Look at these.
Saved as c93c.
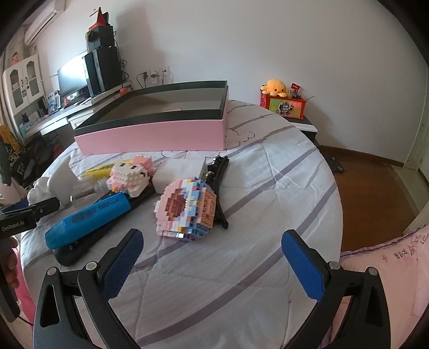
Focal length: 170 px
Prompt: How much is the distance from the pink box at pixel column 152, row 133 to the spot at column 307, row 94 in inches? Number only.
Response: 55.3

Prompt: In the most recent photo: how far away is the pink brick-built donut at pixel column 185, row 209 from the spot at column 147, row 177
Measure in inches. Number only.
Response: 2.5

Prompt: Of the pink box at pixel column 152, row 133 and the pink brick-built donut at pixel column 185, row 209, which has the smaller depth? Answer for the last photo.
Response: pink brick-built donut

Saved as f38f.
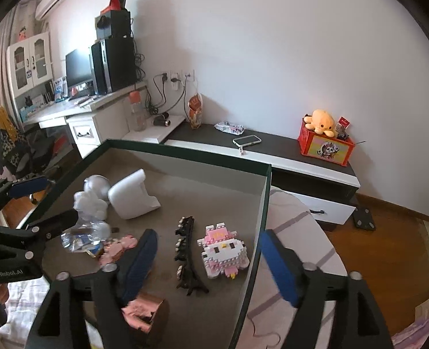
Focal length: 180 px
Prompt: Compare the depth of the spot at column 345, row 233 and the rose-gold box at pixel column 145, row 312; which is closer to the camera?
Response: rose-gold box at pixel column 145, row 312

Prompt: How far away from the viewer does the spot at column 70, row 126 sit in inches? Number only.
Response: 31.3

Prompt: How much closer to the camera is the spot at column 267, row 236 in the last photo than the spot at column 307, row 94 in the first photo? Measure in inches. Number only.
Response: 38.1

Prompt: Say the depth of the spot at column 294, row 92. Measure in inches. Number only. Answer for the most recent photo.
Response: 35.7

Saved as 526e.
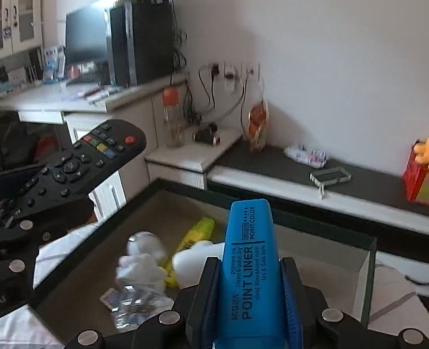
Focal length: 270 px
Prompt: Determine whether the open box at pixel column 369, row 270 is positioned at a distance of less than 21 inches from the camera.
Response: yep

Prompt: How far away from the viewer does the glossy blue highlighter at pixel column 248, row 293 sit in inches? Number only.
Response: 3.5

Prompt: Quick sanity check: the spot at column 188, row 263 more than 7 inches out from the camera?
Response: yep

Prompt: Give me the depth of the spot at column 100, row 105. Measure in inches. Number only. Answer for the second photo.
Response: 29.5

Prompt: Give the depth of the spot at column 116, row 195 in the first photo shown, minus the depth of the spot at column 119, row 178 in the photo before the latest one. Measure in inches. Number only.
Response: -4.9

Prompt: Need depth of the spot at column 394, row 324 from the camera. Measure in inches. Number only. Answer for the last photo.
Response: 7.7

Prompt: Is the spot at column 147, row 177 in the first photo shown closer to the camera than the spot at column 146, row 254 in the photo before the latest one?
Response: nope

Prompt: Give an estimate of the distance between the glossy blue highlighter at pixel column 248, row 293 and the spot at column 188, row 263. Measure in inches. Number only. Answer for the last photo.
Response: 6.2

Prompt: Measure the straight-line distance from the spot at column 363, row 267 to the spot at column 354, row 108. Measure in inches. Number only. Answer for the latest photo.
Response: 36.9

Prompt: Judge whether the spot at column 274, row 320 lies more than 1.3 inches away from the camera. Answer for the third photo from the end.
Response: yep

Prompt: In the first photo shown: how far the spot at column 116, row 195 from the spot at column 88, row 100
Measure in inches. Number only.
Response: 44.7

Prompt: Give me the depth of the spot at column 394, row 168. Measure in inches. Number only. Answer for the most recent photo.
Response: 39.8

